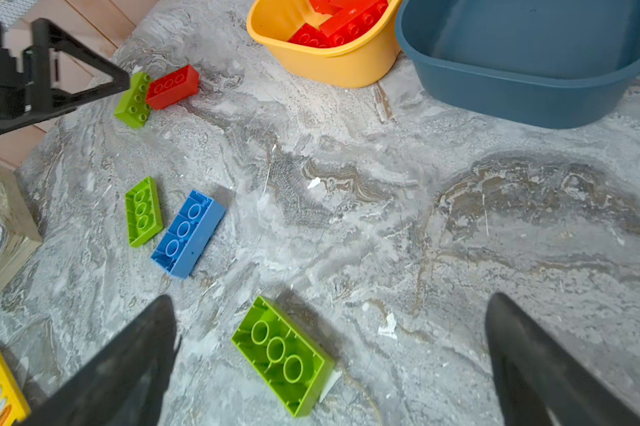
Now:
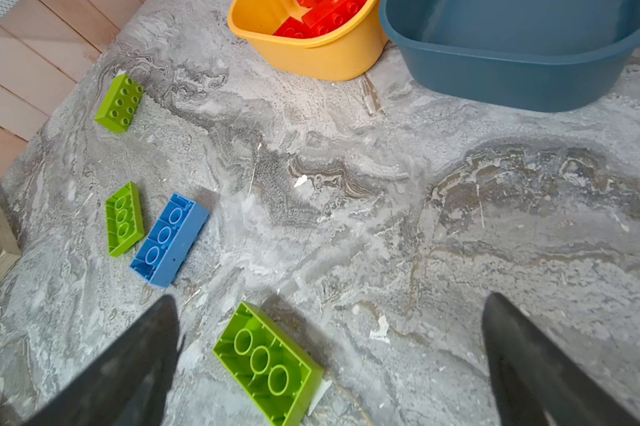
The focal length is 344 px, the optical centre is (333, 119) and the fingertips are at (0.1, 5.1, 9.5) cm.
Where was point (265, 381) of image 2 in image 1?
[281, 369]
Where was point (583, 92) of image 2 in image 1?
[587, 113]
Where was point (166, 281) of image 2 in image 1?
[184, 272]
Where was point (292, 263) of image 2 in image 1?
[305, 261]
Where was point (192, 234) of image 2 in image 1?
[209, 229]
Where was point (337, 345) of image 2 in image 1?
[347, 339]
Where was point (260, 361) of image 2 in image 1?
[276, 351]
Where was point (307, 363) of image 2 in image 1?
[320, 354]
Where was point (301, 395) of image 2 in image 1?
[314, 383]
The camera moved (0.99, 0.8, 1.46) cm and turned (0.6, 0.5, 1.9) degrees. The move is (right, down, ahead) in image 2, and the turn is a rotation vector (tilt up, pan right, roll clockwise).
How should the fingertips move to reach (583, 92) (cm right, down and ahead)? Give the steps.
Same point in image 1: (587, 113)
Lens distortion: small, but non-square pixels can throw off triangulation
Estimated depth ≈ 21.6 cm
Right of the camera ≈ 15.8 cm
Down from the camera ≈ -1.5 cm
From the fingertips = (right, down, depth) - fingertips = (15.8, -1.5, 21.6) - (0.1, 5.1, 9.5) = (15.7, -6.6, 12.1) cm
Between the fingers? no
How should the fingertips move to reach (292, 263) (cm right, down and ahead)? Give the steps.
Same point in image 1: (305, 261)
Lens distortion: small
Without the rotation = (305, 261) rotated by (-0.6, -0.5, -1.9) degrees = (307, 266)
Disparity in x = 307 - 292 = 15 px
Pixels from centre = 307 - 333 = -26 px
Depth = (focal length × move right - pixels from centre × move ahead) / disparity = (344 × 0.99 - (-26) × 1.46) / 15 = (340.56 - (-37.96)) / 15 = 378.52 / 15 = 25.2 cm
Right of the camera ≈ -3.0 cm
Down from the camera ≈ 9.9 cm
From the fingertips = (right, down, depth) - fingertips = (-3.0, 9.9, 25.2) - (0.1, 5.1, 9.5) = (-3.1, 4.8, 15.7) cm
Between the fingers? no
